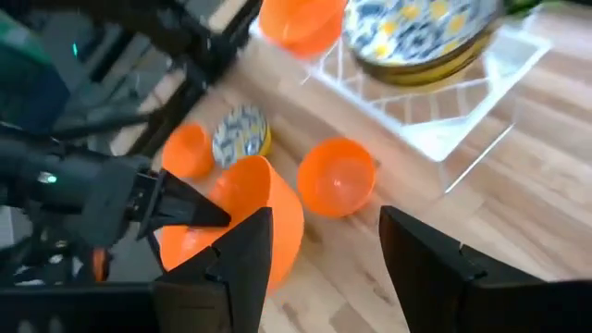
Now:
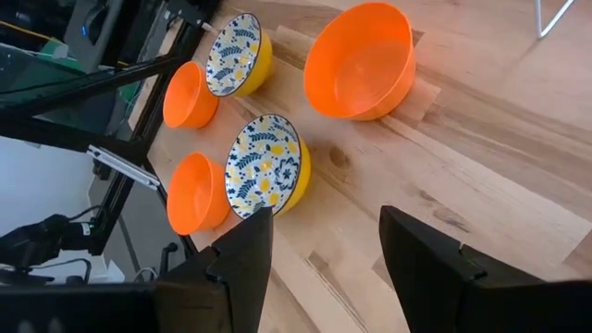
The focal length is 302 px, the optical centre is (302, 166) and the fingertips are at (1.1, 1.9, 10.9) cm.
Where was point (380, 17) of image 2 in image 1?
[356, 149]
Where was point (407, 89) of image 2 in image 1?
[367, 199]
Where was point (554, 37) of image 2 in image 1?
[452, 195]
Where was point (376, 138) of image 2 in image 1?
[342, 228]
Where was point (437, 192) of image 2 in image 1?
[376, 275]
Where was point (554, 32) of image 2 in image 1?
[453, 192]
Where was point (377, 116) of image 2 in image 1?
[345, 214]
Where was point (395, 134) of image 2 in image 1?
[356, 229]
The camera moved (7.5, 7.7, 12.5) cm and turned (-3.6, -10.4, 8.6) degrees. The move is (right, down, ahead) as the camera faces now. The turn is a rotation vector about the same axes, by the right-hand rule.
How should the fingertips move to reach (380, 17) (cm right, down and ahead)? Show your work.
Same point in image 1: (356, 149)
Lens distortion: small
Corrected for the turn = (356, 149) rotated by (3.6, 10.4, -8.6) degrees = (411, 116)
Parallax in y = 116 − 17 = 99 px
Pixels from centre = 116 − 166 = -50 px
Depth = (focal length × move down − pixels from centre × move ahead) / parallax = (302 × 7.7 − (-50) × 12.5) / 99 = (2325.4 − (-625)) / 99 = 2950.4 / 99 = 29.8 cm
Right of the camera ≈ 7.8 cm
Down from the camera ≈ -14.9 cm
Offset = (right, down, depth) − fingertips = (7.8, -14.9, 29.8) − (1.1, 1.9, 10.9) = (6.7, -16.8, 18.9) cm
Between the fingers? no
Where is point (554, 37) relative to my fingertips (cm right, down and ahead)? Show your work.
Same point in image 1: (452, 195)
Lens distortion: small
Corrected for the turn = (452, 195) rotated by (3.6, 10.4, -8.6) degrees = (529, 148)
Parallax in y = 148 − 37 = 111 px
Pixels from centre = 148 − 166 = -18 px
Depth = (focal length × move down − pixels from centre × move ahead) / parallax = (302 × 7.7 − (-18) × 12.5) / 111 = (2325.4 − (-225)) / 111 = 2550.4 / 111 = 23.0 cm
Right of the camera ≈ 19.5 cm
Down from the camera ≈ -10.0 cm
Offset = (right, down, depth) − fingertips = (19.5, -10.0, 23.0) − (1.1, 1.9, 10.9) = (18.4, -11.9, 12.1) cm
Between the fingers? no
